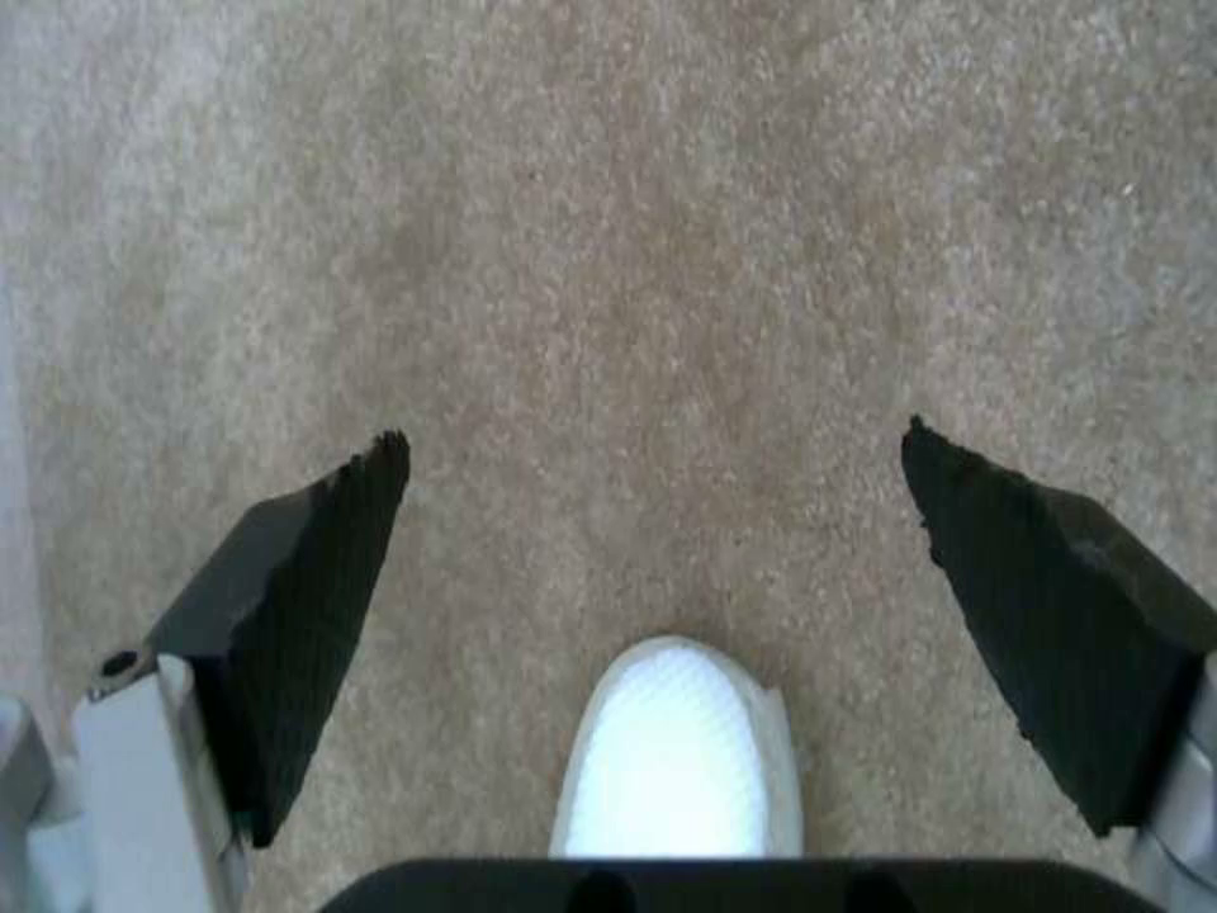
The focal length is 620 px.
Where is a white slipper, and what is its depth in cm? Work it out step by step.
Pixel: (682, 769)
Edge pixels: (574, 746), (791, 746)
Size in the image = 791 - 574 = 217 px
True size: about 7.8 cm
Depth = focal length * true size / size in the image = 620 * 7.8 / 217 = 22.3 cm
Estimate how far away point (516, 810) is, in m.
0.25
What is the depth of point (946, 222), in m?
0.20
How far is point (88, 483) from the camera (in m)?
0.39
